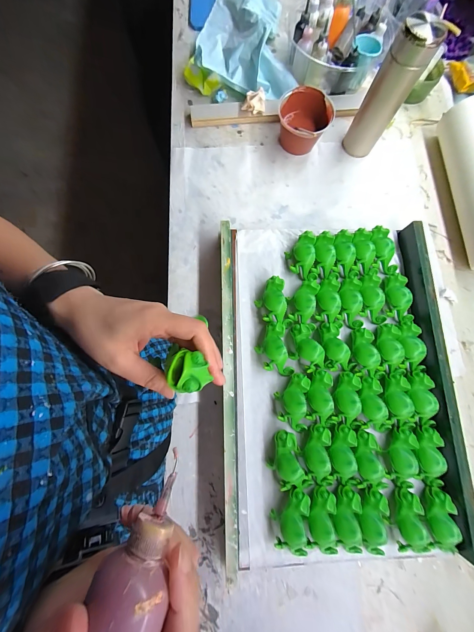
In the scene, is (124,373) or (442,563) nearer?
(124,373)

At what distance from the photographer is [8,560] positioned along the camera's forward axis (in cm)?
13.6

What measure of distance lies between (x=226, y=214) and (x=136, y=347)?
16.25 inches

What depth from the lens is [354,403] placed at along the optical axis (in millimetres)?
423

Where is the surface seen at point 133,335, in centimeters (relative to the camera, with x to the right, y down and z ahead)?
(-8.2, 1.6, 19.8)

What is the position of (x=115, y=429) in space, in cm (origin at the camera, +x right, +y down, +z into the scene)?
(-12.9, 12.0, 26.6)

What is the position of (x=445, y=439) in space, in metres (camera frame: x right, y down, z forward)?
(0.358, 0.212, 0.432)

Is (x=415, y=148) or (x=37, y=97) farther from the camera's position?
(x=37, y=97)

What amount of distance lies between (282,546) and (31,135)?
84.35 inches

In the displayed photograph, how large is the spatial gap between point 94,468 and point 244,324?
0.329 meters

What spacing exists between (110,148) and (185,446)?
71.19 inches

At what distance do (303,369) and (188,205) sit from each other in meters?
0.414

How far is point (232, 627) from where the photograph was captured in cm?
38.9

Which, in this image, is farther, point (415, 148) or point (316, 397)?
point (415, 148)

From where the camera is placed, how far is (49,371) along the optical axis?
172 millimetres

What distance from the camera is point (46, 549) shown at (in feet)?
0.533

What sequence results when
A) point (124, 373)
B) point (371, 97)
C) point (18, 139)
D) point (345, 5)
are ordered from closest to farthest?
point (124, 373) < point (371, 97) < point (345, 5) < point (18, 139)

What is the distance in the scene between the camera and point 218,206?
0.542 m

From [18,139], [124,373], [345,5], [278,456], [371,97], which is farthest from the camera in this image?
[18,139]

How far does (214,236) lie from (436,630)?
76.9 centimetres

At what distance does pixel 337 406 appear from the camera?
1.434 ft

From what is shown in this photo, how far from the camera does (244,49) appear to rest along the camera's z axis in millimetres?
597

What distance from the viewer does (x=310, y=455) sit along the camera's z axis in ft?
1.346
